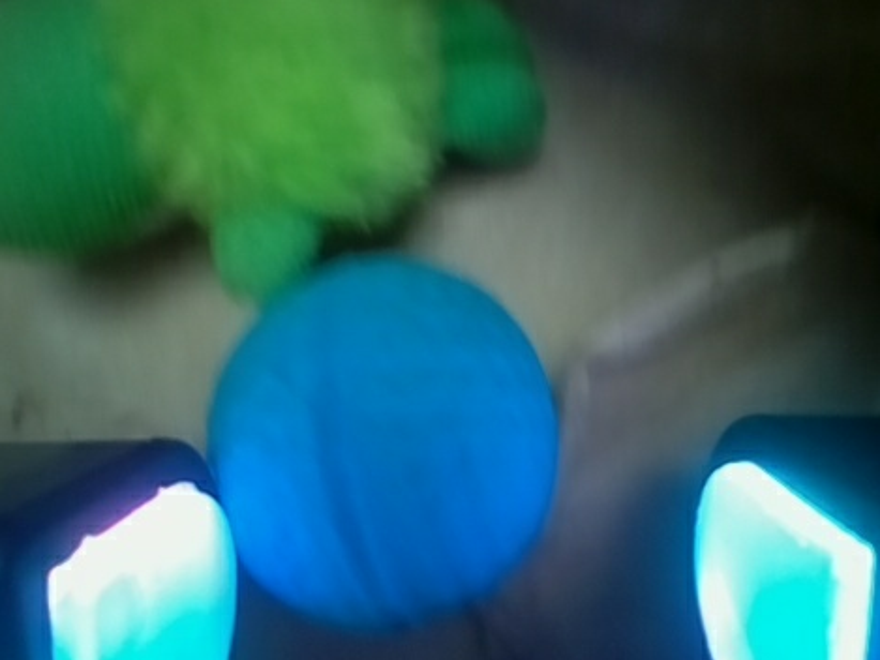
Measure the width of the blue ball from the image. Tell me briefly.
About 0.035 m.

